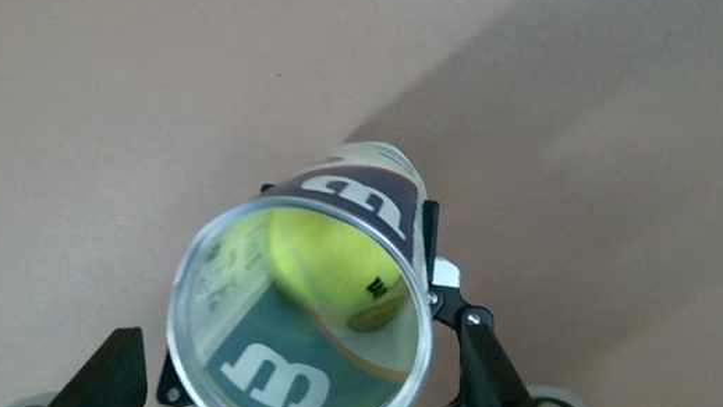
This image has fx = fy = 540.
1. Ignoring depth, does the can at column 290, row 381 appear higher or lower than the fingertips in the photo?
lower
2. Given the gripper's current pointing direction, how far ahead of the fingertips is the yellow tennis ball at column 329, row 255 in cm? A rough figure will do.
5
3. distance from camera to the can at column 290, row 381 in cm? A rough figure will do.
18
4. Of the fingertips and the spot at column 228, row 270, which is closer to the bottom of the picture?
the fingertips
